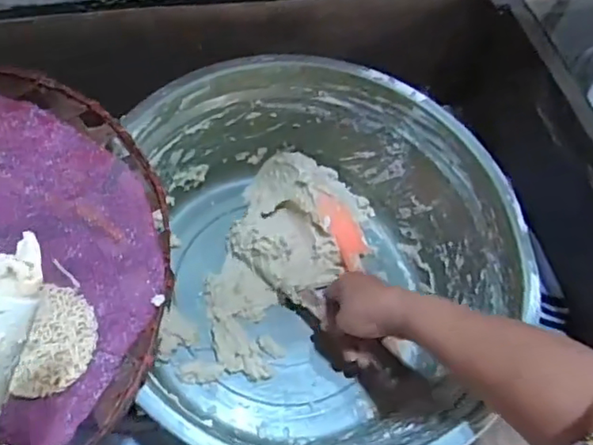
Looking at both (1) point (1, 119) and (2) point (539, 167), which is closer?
(1) point (1, 119)

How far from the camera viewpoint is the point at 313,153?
0.743 metres

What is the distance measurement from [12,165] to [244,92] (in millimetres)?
268

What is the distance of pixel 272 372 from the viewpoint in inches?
25.01

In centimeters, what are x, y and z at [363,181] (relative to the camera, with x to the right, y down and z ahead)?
(8.0, -5.1, 74.0)

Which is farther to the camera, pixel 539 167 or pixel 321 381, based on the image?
pixel 539 167

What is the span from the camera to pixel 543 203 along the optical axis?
0.724 meters

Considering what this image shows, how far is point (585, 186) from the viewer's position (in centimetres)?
64.8

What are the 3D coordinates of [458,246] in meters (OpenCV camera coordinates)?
(0.169, 0.025, 0.650)

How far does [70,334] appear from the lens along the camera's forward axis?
0.408 meters

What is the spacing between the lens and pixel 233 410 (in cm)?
61.3

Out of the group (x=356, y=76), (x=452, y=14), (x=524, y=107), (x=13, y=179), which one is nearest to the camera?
(x=13, y=179)

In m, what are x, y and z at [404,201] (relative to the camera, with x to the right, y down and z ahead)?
(0.124, -0.025, 0.712)

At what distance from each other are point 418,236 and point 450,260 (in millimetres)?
64

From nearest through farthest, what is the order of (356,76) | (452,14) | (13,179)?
(13,179) → (356,76) → (452,14)

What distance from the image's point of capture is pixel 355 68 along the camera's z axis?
2.095 feet

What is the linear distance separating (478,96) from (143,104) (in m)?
0.443

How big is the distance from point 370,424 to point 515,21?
471 millimetres

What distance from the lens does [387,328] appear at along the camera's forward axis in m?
0.529

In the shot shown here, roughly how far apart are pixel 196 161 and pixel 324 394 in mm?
300

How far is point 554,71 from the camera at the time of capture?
655mm

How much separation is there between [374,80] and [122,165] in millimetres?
295

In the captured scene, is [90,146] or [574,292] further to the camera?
[574,292]
